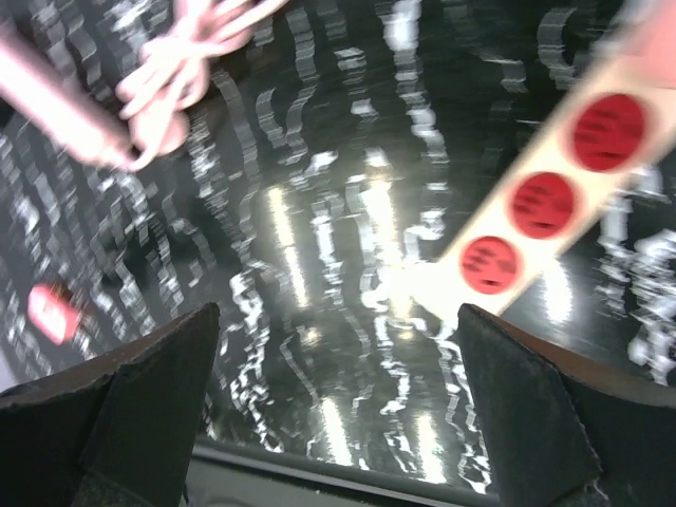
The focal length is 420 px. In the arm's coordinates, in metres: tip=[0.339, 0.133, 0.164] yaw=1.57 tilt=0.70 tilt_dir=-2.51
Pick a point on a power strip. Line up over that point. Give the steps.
Power strip: at (549, 190)
Spot straight below the gripper: (440, 221)
Offset right in the image ≈ 0.064 m
Offset up in the image ≈ 0.029 m
Image right, in the arm's axes = (cos(yaw), sin(yaw)) = (cos(1.57), sin(1.57)) = (0.001, 1.000)
Image up, in the arm's axes = (-sin(yaw), cos(yaw)) = (-1.000, 0.001)
Move = offset right · image right + offset up · image up = 0.064 · (0.001, 1.000) + 0.029 · (-1.000, 0.001) = (-0.029, 0.064) m
Goal = tip + move = (0.339, 0.133) + (-0.029, 0.064) = (0.310, 0.197) m
Length of the move = √((-0.029)² + 0.064²) = 0.070 m
Lined up before the move (within 0.02 m)? 0.070 ≥ 0.02, so no
